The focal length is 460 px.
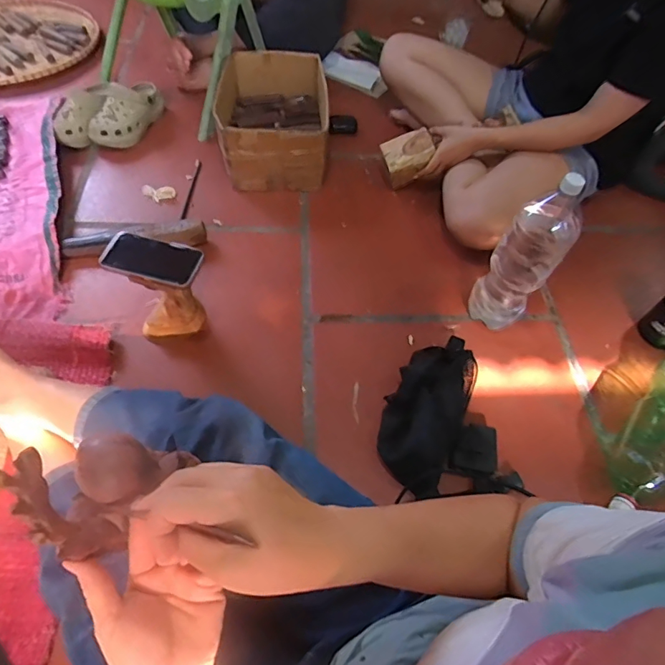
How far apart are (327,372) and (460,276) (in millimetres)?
354

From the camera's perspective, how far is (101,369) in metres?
0.800

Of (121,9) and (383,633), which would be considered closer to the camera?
(383,633)

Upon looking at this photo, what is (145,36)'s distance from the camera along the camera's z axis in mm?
1362

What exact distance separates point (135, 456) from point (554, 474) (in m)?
0.656

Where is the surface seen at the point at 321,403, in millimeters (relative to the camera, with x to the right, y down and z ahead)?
(-20, 124, 803)

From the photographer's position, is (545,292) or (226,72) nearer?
(545,292)

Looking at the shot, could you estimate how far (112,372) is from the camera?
31.62 inches

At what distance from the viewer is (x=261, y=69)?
113.0 centimetres

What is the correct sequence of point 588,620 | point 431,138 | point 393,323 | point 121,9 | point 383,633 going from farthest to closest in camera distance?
point 121,9
point 431,138
point 393,323
point 383,633
point 588,620

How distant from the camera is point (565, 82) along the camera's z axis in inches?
36.88

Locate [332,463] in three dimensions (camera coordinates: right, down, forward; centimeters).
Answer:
(-0.1, 22.1, 76.7)

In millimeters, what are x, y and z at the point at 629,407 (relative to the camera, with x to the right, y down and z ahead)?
(531, 134, 814)

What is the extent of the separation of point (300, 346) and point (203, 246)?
32.1cm

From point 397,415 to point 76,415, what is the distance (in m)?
0.469

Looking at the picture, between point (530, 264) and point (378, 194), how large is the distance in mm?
456

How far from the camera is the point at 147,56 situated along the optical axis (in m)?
1.323

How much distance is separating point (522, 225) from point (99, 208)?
0.871 m

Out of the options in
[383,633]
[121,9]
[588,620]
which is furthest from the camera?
[121,9]

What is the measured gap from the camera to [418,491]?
0.703 metres

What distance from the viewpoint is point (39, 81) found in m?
1.238

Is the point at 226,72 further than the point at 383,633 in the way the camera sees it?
Yes

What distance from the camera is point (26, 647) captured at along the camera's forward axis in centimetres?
59.2
